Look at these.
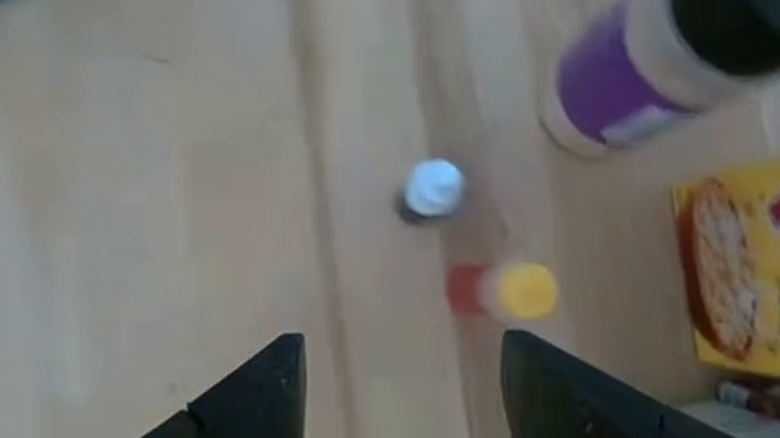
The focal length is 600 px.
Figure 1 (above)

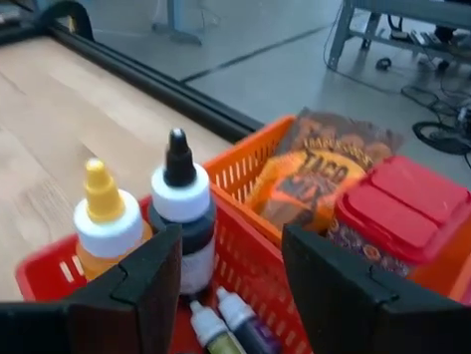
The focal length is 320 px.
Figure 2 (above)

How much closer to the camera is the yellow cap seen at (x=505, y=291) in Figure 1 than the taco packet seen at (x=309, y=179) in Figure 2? 5.6 centimetres
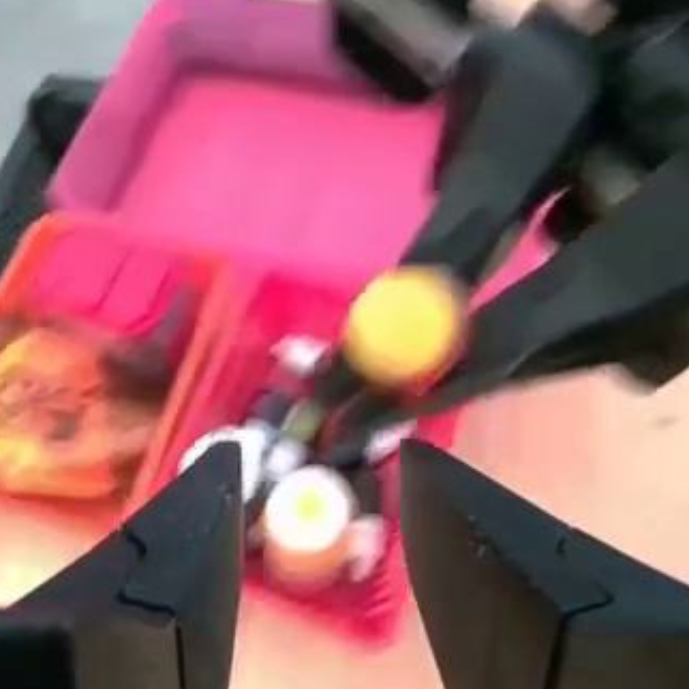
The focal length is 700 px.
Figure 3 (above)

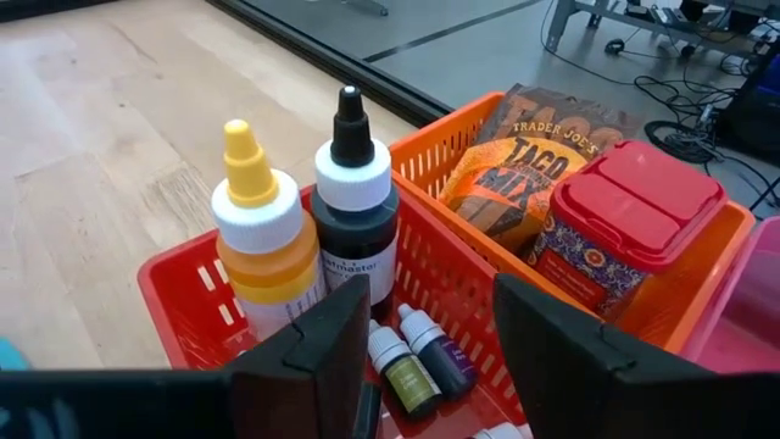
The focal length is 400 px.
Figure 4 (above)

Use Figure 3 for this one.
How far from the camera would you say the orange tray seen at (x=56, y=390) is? 33.7 centimetres
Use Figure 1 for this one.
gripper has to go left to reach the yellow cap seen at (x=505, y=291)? no
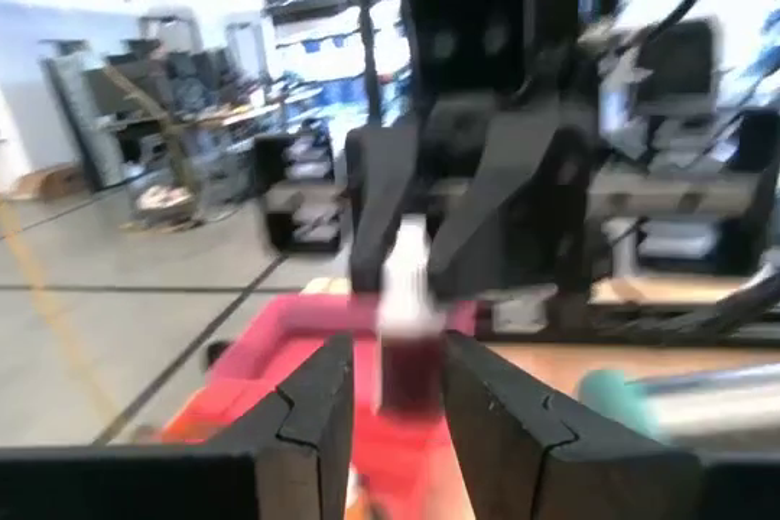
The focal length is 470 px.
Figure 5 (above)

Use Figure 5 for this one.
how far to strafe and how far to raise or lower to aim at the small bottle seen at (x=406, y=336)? right: 0.3 centimetres / up: 0.3 centimetres
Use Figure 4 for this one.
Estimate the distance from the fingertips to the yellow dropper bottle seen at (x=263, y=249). 5.4 centimetres
